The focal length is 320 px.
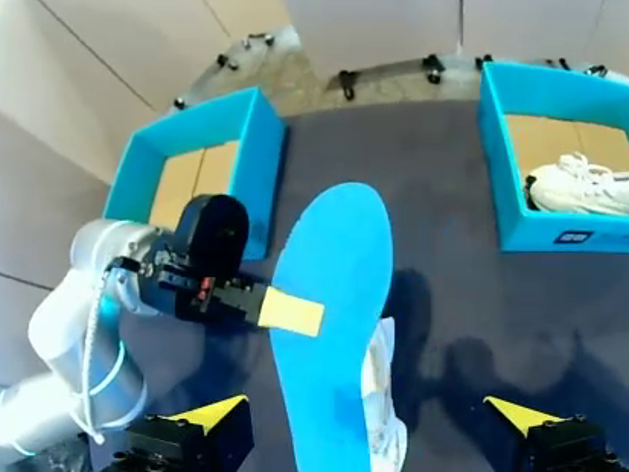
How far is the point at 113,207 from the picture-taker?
24.76 inches

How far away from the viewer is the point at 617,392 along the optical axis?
11.50 inches

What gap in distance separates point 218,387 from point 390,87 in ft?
5.58

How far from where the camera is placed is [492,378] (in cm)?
38.6

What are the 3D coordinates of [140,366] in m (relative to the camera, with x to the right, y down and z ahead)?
(-0.410, 0.272, 0.613)

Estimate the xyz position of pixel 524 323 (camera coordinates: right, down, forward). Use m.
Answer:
(0.317, 0.126, 0.398)

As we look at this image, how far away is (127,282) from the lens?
275mm

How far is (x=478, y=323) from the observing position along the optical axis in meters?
0.42

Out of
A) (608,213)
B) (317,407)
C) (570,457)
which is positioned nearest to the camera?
(570,457)

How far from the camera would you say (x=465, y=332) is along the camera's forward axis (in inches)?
16.79

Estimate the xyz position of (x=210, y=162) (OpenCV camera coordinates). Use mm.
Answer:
(-248, -179, 725)

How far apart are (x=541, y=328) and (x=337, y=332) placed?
0.38 meters

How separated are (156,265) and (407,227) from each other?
0.39 metres

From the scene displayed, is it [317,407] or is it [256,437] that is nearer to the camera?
[317,407]

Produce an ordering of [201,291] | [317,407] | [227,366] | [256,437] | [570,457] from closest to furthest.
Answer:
[570,457]
[317,407]
[201,291]
[256,437]
[227,366]

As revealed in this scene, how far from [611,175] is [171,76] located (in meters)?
2.50

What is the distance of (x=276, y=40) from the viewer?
2248 mm

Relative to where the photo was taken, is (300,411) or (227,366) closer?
(300,411)

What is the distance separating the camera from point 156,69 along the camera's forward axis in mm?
1850

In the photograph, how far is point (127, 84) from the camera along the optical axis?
1.73m

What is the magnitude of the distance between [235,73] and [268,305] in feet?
8.15

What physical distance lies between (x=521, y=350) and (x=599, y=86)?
20.40 inches

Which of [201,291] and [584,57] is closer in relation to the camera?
[201,291]
